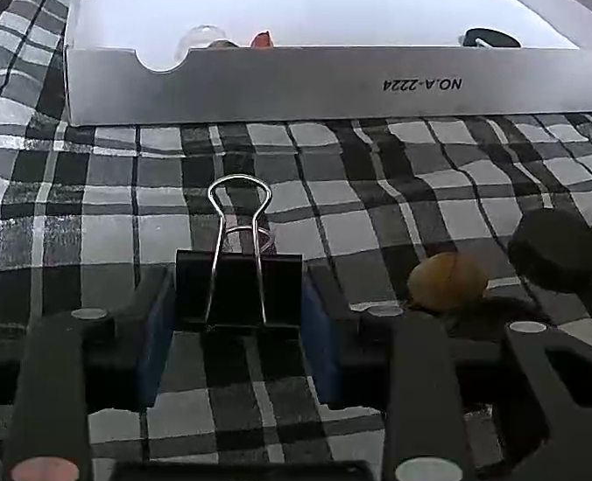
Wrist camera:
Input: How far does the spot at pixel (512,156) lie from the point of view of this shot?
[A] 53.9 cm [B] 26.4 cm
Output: [B]
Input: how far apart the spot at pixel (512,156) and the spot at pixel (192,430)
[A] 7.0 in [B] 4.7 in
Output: [A]
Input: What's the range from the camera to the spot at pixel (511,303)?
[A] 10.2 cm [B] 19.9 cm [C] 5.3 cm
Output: [B]
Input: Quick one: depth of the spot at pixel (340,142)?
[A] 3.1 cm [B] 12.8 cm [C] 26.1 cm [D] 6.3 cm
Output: [C]
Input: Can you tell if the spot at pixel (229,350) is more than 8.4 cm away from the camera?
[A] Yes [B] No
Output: [A]
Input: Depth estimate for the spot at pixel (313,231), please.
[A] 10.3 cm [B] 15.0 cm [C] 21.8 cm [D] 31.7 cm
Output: [C]
